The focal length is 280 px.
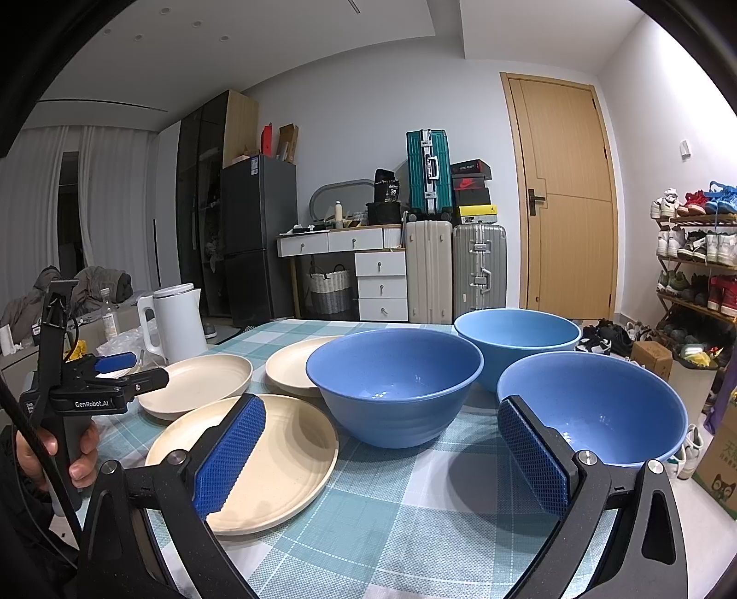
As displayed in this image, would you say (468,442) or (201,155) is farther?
(201,155)

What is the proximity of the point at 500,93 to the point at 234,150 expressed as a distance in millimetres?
2688

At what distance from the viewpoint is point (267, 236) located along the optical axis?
2262 millimetres

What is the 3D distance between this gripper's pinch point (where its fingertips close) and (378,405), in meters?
0.090

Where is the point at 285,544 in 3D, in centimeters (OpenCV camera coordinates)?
(-7.6, 17.8, 15.8)

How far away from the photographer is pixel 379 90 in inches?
82.29

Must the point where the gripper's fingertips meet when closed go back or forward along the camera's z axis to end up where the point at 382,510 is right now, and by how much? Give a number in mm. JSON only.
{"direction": "forward", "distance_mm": 70}

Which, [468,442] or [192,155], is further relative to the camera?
[192,155]

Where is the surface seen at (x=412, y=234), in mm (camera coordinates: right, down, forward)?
(222, -589, 1943)

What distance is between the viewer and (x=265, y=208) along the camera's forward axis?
7.227 feet

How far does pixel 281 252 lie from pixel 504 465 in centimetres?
236.4

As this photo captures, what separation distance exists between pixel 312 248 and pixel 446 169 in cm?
121.1

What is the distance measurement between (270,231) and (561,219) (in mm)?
2619

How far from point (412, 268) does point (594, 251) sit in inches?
69.75

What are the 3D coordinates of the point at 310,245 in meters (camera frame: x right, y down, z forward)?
(-0.577, -0.580, 2.181)

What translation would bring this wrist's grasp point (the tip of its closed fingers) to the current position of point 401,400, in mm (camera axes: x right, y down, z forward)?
(14, 27, 79)

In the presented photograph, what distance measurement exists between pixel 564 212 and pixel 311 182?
7.986 feet

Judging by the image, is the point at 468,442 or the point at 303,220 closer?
the point at 468,442

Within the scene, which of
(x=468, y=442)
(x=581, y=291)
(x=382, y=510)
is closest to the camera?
(x=382, y=510)

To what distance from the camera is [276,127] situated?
244.9 cm

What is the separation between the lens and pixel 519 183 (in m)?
2.071

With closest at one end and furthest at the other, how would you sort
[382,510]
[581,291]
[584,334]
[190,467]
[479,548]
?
[190,467] → [479,548] → [382,510] → [584,334] → [581,291]

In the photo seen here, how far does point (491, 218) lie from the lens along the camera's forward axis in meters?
1.885

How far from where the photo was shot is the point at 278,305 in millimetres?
2426

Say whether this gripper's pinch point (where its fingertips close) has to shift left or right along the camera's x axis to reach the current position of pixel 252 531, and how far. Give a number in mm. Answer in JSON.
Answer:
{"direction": "left", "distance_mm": 98}

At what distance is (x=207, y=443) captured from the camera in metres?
0.072

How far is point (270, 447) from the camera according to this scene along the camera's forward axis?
0.849 feet
